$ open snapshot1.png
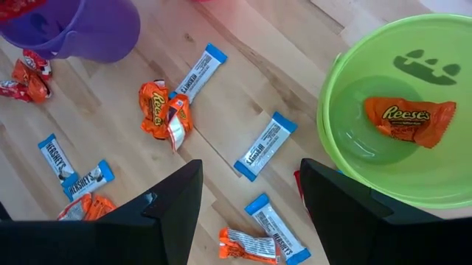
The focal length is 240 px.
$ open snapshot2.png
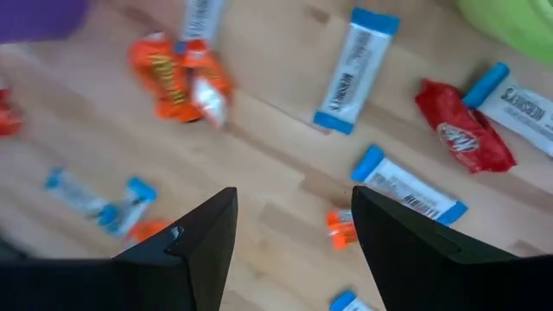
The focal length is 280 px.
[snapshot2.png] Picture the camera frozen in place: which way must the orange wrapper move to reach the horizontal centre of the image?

right

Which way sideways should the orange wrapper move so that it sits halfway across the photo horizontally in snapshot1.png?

left

